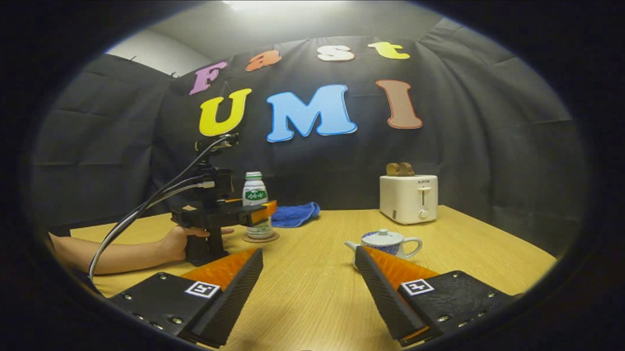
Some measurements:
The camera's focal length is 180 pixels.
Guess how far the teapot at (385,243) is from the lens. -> Roughly 202 mm from the viewpoint.
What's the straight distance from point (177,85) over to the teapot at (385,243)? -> Close to 1306 mm.
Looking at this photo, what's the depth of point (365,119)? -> Somewhere near 640 mm.
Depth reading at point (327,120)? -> About 661 mm.
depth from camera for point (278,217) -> It's roughly 530 mm from the lens.
